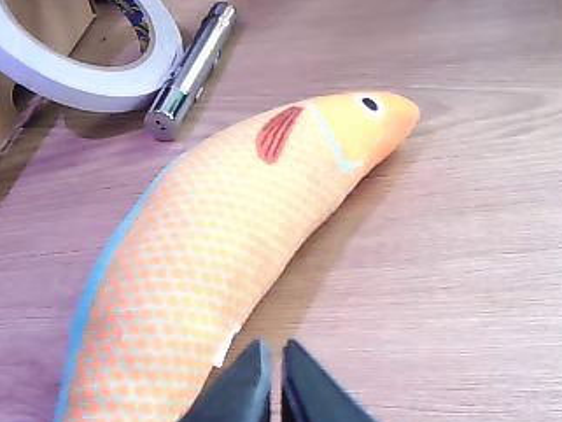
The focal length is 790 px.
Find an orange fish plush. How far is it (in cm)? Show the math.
Pixel: (221, 221)
Edges: (112, 238), (234, 335)
Size in pixels = √((234 − 112)² + (335 − 238)²) = 156 px
True size ≈ 5.1 cm
Depth = focal length × true size ÷ size in pixels = 790 × 5.1 ÷ 156 = 25.8 cm
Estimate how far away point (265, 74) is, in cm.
41.3
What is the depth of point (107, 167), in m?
0.376
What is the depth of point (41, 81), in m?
0.365
